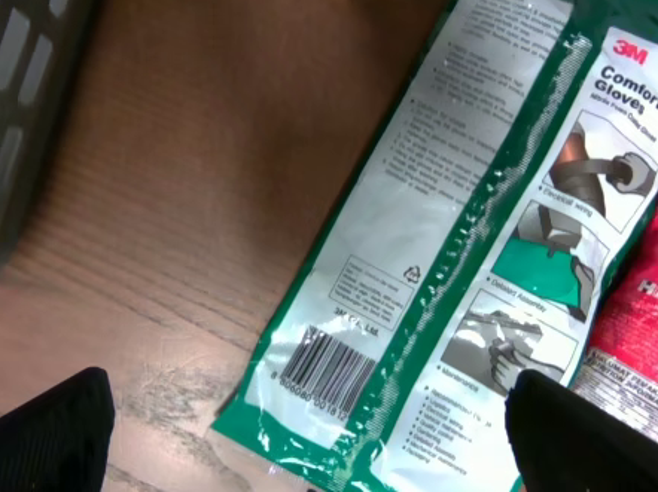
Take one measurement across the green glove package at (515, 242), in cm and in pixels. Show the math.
True span: about 12.6 cm
Edge pixels: (364, 159), (601, 289)
Span in the image = sqrt((601 - 364)^2 + (289 - 159)^2) = 270 px
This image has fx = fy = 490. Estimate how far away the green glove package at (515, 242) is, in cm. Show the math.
Distance = focal length * true span / span in the image = 490 * 12.6 / 270 = 22.9 cm
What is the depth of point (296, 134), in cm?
24.0
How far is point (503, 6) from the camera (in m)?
0.232
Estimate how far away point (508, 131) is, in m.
0.225
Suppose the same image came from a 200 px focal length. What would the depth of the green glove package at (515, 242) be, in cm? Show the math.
Distance = focal length * true span / span in the image = 200 * 12.6 / 270 = 9.3 cm
